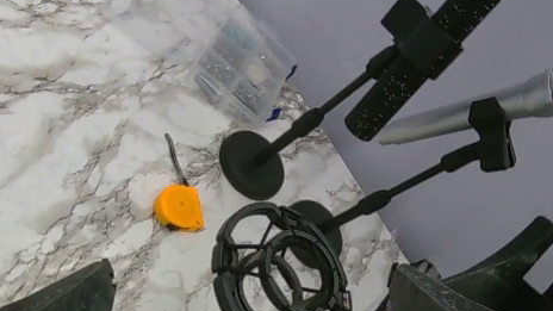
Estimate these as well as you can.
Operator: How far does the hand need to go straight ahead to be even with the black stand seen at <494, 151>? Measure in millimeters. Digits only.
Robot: 291
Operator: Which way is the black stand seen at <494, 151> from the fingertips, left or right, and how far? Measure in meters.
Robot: 0.246 right
